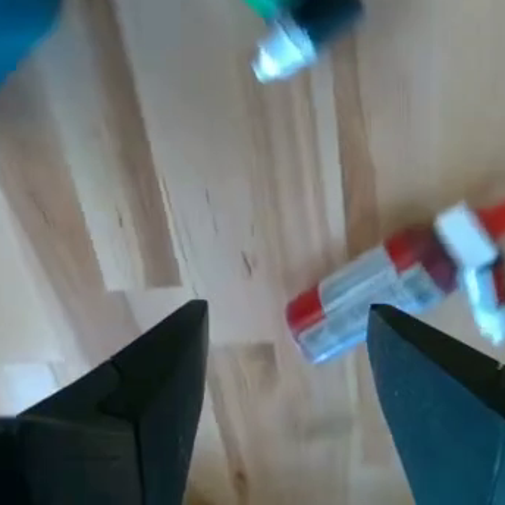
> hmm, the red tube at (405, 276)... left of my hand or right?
Right.
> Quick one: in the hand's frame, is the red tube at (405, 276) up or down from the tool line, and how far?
Down: 0.03 metres.
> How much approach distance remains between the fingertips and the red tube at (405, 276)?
~0.10 metres.
